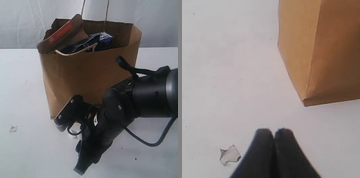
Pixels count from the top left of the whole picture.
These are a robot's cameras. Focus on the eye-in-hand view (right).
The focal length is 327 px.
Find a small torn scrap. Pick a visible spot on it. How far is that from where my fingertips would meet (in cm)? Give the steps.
Where the fingertips would meet: pixel (273, 152), depth ≈ 12.0 cm
Small torn scrap: pixel (229, 153), depth ≈ 33.3 cm
Ahead = object depth − fingertip depth = 33.3 − 12.0 = 21.3 cm
Right of the fingertips ≈ -4.2 cm
Down from the fingertips ≈ 5.8 cm
Distance = √(ahead² + right² + down²) = √(21.3² + (-4.2)² + 5.8²) = 22.5 cm
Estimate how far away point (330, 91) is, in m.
0.386
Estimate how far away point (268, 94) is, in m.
0.413
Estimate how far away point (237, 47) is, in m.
0.504
